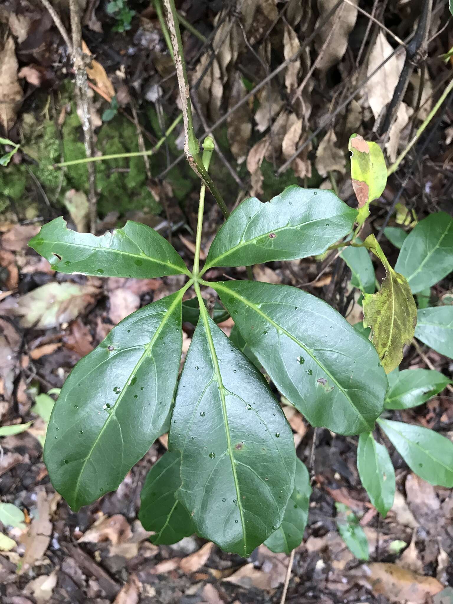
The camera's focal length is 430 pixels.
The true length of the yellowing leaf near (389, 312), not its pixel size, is 0.069 metres.
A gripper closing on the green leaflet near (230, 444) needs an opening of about 0.055 metres.
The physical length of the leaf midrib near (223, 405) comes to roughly 0.130 metres.
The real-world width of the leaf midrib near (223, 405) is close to 0.002 metres.
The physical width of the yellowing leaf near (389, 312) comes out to 0.027 metres.
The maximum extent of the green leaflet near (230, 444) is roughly 0.112 metres.
